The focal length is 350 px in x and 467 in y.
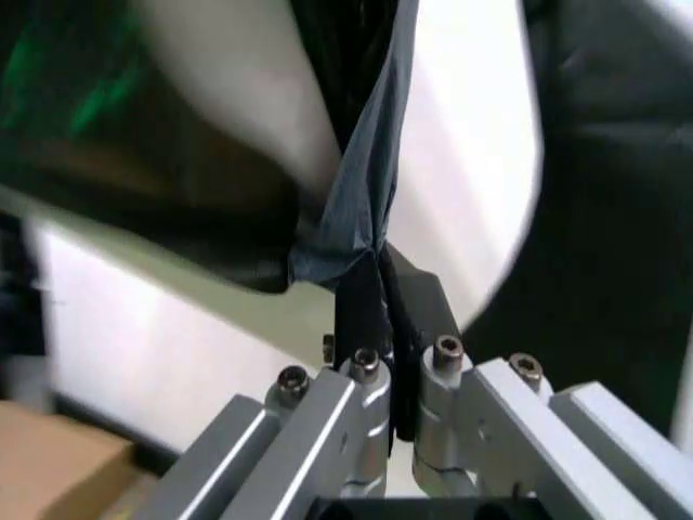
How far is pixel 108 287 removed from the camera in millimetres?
566

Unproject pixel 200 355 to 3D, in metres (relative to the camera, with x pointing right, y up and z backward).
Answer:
(-0.205, -0.102, -0.510)

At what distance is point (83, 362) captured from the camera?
61.6 centimetres

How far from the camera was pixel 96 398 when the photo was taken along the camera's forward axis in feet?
2.013

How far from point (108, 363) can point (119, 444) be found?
0.336 feet

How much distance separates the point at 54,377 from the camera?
0.653 metres

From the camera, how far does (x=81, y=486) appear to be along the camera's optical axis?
0.483m

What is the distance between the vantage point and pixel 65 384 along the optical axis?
2.110 feet

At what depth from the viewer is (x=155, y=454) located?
57.7cm

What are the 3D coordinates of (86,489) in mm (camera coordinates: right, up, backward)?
(-361, -240, -491)

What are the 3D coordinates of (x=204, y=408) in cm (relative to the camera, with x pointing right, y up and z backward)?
(-20.5, -16.4, -52.2)

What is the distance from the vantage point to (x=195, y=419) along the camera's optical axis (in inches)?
20.95

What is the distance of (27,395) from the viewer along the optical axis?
68.0 cm
